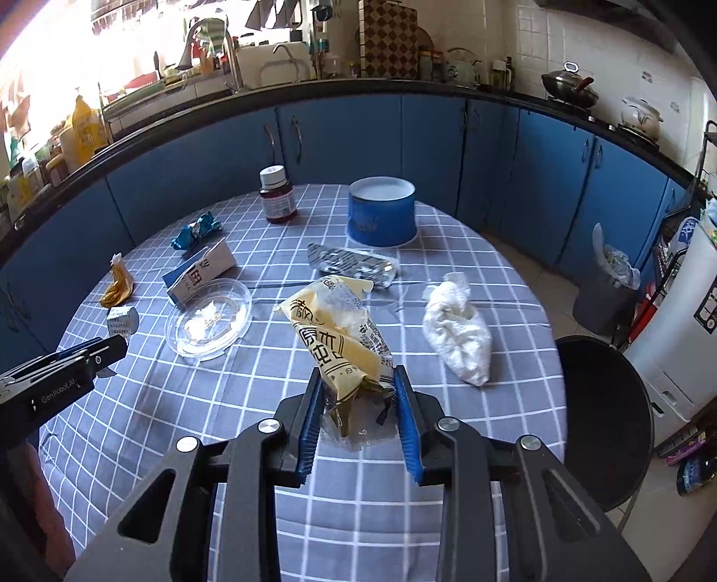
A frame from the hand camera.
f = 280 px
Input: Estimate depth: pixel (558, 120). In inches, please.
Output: 29.0 inches
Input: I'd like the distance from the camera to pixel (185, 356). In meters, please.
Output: 0.199 meters
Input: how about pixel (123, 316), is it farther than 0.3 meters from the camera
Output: no
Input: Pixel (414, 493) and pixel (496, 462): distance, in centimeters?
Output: 9.0 centimeters
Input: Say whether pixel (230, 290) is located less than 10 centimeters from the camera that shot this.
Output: no
